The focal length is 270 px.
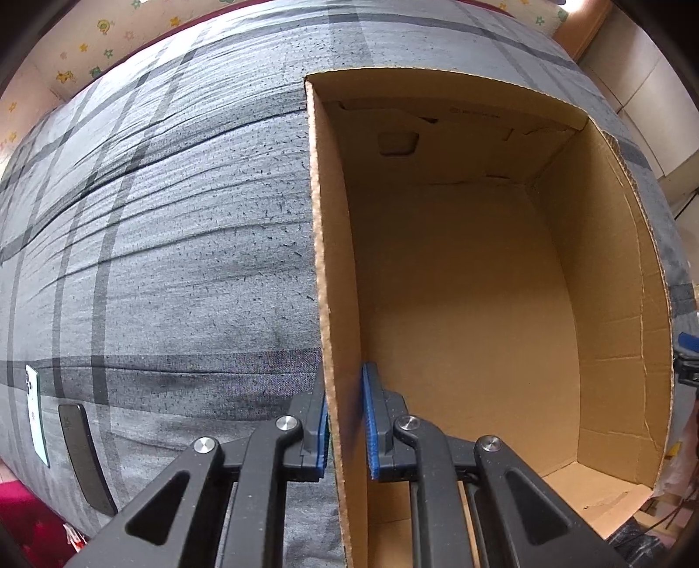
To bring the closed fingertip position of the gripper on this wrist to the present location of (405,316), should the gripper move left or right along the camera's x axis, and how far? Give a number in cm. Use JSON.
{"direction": "right", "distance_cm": 4.3}

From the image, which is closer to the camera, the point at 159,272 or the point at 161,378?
the point at 161,378

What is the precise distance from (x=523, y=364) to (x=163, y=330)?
304 mm

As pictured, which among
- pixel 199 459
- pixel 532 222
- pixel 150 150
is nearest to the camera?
pixel 199 459

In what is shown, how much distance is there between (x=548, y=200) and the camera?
189mm

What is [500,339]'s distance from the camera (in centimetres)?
18.1

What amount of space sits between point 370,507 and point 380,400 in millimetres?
138

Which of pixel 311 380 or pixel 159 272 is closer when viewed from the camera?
pixel 311 380

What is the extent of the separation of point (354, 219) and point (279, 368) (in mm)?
126

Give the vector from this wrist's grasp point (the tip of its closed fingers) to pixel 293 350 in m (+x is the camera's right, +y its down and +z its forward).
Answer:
(-0.036, 0.000, 0.059)

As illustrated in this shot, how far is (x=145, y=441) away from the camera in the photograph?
17.4 centimetres

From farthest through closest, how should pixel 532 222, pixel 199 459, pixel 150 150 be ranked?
pixel 150 150
pixel 532 222
pixel 199 459

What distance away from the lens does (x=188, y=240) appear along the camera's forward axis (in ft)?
0.70

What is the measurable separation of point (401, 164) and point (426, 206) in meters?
0.04

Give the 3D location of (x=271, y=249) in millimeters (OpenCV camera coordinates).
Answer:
(-59, -42, 206)

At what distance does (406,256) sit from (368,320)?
0.06 meters

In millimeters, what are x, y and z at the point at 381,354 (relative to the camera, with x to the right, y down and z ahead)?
(26, 36, 182)

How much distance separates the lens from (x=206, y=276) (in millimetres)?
205

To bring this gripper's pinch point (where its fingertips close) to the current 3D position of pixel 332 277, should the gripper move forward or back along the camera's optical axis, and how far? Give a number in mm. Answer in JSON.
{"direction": "back", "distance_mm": 39}

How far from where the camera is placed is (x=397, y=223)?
201mm

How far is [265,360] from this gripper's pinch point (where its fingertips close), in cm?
8.3

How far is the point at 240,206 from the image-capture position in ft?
0.71

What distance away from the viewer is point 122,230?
0.728 feet

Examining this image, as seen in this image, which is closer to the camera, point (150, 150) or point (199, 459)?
point (199, 459)

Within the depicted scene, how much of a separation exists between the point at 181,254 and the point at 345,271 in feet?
0.60

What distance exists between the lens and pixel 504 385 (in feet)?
0.57

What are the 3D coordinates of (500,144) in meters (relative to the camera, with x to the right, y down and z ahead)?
(0.123, -0.123, 0.158)
